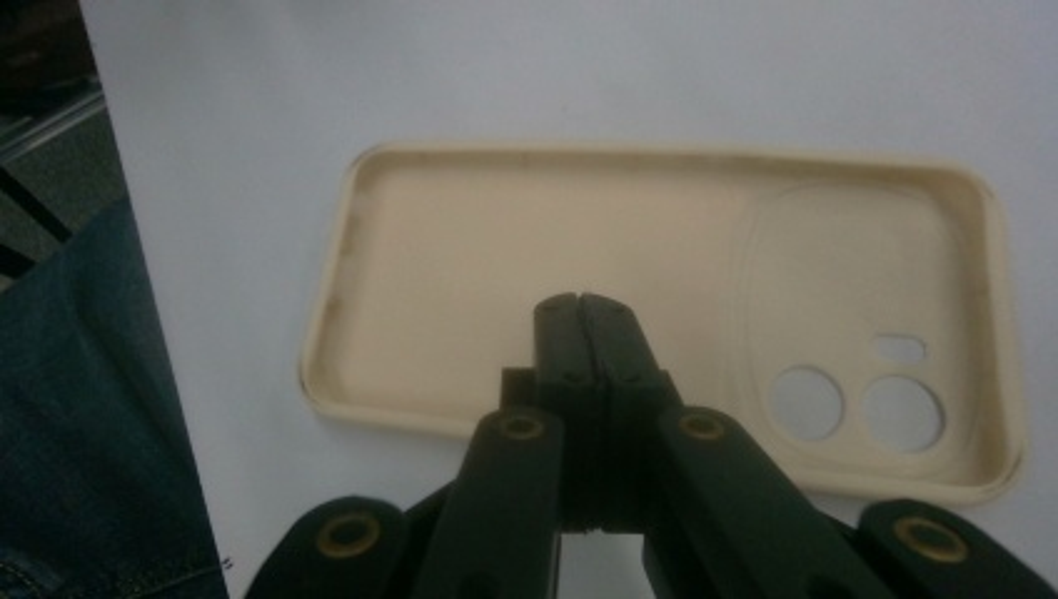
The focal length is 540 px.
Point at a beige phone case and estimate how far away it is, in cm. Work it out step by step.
Location: (650, 300)
Edge pixels: (324, 283), (1010, 341)
Apparent size = √((1010 - 324)² + (341 - 283)²) = 688 px
Actual size ≈ 17.3 cm
Depth = focal length · actual size / apparent size = 540 · 17.3 / 688 = 13.6 cm
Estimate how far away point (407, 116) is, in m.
0.174
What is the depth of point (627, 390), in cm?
7.5
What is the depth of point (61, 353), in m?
0.222
